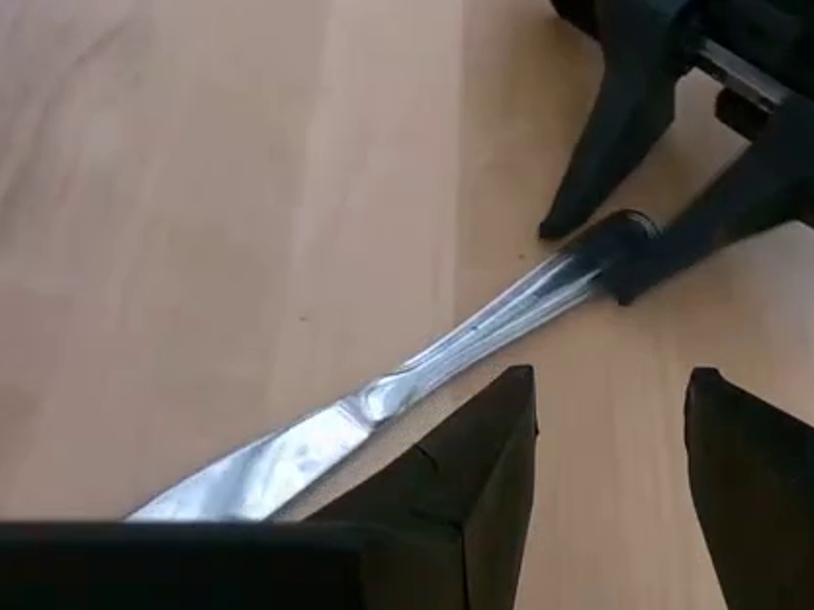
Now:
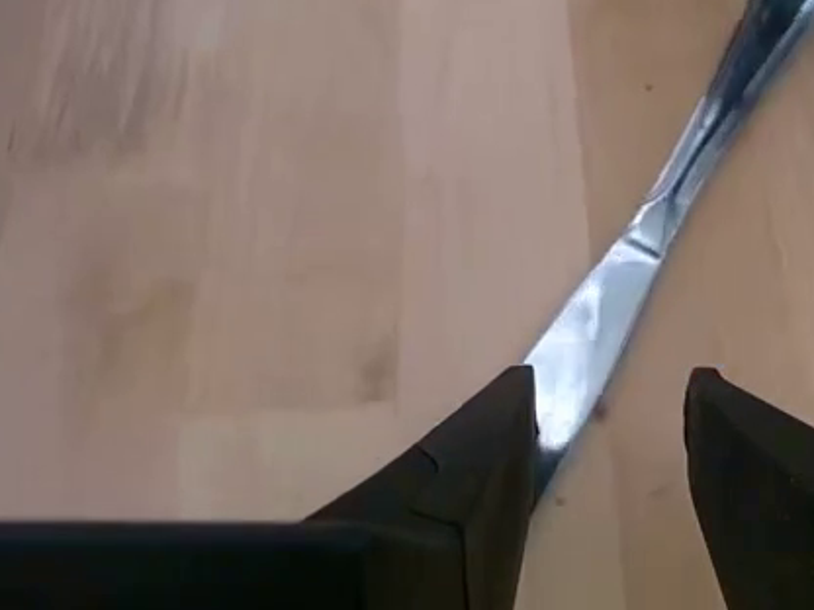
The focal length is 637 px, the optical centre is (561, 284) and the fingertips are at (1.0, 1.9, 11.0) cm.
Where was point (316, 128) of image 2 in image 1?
[199, 248]
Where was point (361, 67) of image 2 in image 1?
[256, 195]
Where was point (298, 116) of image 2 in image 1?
[182, 235]
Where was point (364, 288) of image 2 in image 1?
[223, 413]
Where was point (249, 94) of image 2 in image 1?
[134, 209]
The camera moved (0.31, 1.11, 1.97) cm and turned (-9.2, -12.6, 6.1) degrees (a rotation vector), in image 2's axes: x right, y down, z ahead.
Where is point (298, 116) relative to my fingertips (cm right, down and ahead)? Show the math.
In image 1: (182, 235)
Lens distortion: small
Corrected for the turn = (182, 235) rotated by (9.2, 12.6, -6.1) degrees = (339, 171)
Parallax in y = 171 - 116 = 55 px
Pixels from centre = 171 - 284 = -113 px
Depth = (focal length · move down - pixels from centre · move ahead) / parallax = (637 · 1.11 - (-113) · 1.97) / 55 = (707.07 - (-222.61)) / 55 = 929.68 / 55 = 16.9 cm
Right of the camera = (x - centre x) · depth / focal length = (298 - 561) · 16.9 / 637 = -7.0 cm
Down from the camera = (y - centre y) · depth / focal length = (116 - 284) · 16.9 / 637 = -4.5 cm
From the fingertips = (right, down, depth) - fingertips = (-7.0, -4.5, 16.9) - (1.0, 1.9, 11.0) = (-8.0, -6.4, 5.9) cm
Is that point where the fingertips would close? no
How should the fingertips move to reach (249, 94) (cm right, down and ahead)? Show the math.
In image 1: (134, 209)
Lens distortion: small
Corrected for the turn = (134, 209) rotated by (9.2, 12.6, -6.1) degrees = (296, 152)
Parallax in y = 152 - 94 = 58 px
Pixels from centre = 152 - 284 = -132 px
Depth = (focal length · move down - pixels from centre · move ahead) / parallax = (637 · 1.11 - (-132) · 1.97) / 58 = (707.07 - (-260.04)) / 58 = 967.11 / 58 = 16.7 cm
Right of the camera = (x - centre x) · depth / focal length = (249 - 561) · 16.7 / 637 = -8.2 cm
Down from the camera = (y - centre y) · depth / focal length = (94 - 284) · 16.7 / 637 = -5.0 cm
From the fingertips = (right, down, depth) - fingertips = (-8.2, -5.0, 16.7) - (1.0, 1.9, 11.0) = (-9.2, -6.9, 5.7) cm
Is that point where the fingertips would close? no
